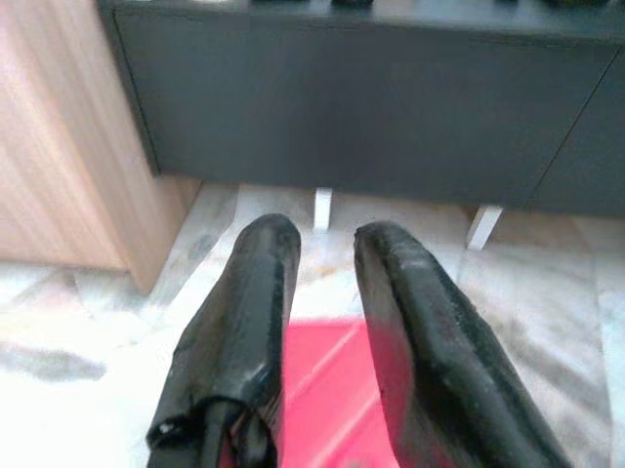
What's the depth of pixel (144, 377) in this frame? Roughly 77.0 cm
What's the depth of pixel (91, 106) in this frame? Roughly 64.3 cm
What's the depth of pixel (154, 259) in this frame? Roughly 90.2 cm
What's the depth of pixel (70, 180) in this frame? Roughly 64.8 cm
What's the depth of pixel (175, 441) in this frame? Roughly 6.0 cm
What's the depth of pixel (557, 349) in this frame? Roughly 83.3 cm
